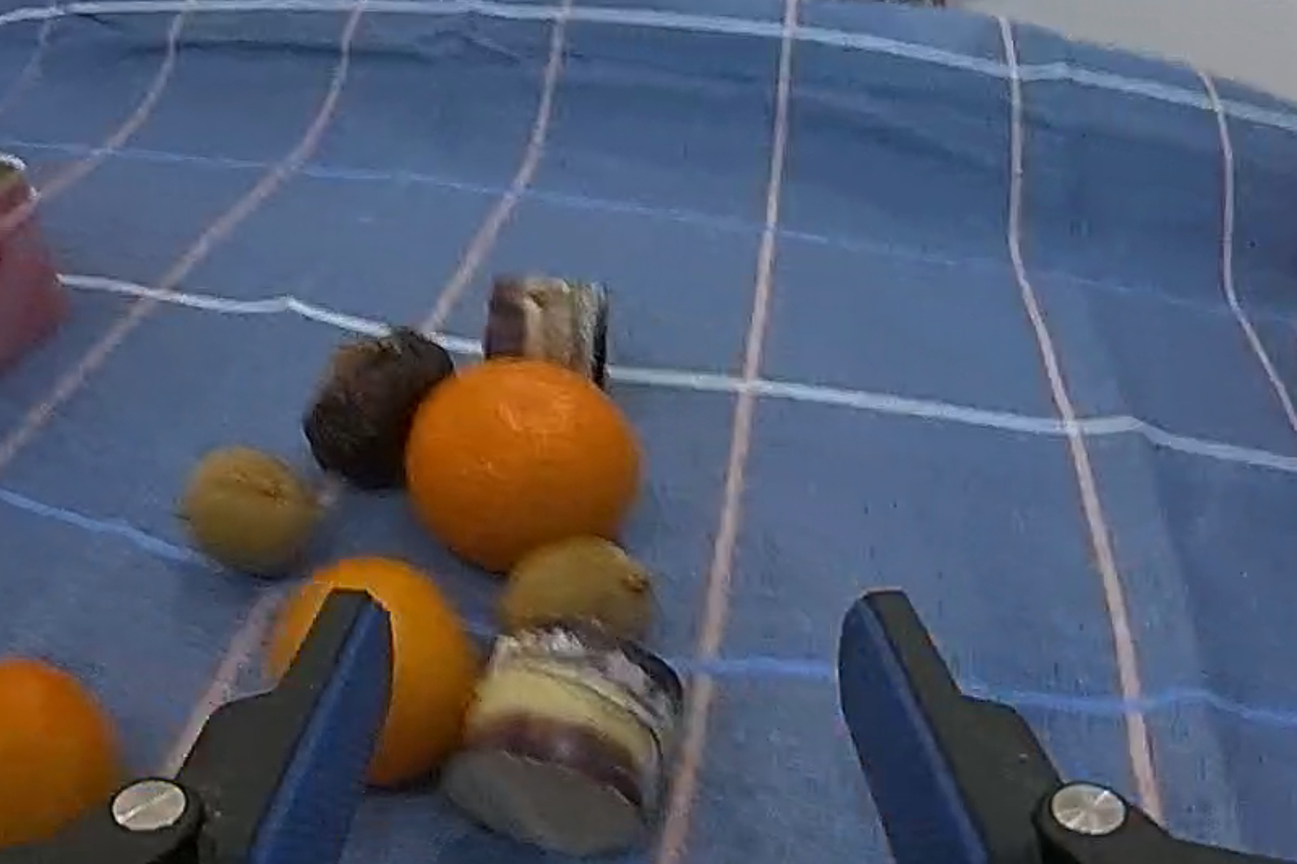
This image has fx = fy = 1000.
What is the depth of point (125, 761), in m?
0.16
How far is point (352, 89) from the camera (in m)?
0.38
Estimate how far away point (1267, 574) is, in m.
0.21
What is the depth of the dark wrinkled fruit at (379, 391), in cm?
21.9
